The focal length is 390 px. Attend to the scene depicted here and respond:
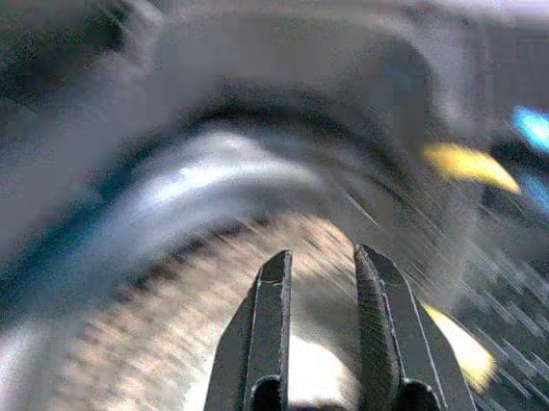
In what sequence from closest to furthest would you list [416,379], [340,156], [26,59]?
[416,379], [26,59], [340,156]

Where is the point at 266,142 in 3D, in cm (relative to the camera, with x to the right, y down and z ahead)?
(-0.8, -6.3, 39.6)

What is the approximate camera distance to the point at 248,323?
0.080m

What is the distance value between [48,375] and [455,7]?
43.3cm

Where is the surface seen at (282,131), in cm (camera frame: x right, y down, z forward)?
(0.8, -7.1, 37.8)

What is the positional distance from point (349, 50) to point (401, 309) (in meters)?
0.244

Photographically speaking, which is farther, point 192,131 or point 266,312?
point 192,131

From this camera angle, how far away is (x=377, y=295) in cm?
8.5

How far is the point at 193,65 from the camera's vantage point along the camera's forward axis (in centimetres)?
33.2

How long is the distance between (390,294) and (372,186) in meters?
0.296

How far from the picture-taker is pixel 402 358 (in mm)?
69

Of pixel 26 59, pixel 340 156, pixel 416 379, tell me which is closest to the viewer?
pixel 416 379

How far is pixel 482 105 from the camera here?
22.0cm

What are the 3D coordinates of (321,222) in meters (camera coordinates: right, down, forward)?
(0.051, 0.019, 0.428)

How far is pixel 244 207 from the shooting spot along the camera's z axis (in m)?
0.444

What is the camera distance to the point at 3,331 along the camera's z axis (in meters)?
0.312

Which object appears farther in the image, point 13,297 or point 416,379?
point 13,297

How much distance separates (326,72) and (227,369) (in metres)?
0.273

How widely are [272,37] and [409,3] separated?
0.105m

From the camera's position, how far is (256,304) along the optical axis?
0.083 meters

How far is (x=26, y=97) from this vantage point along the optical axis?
27.7 cm
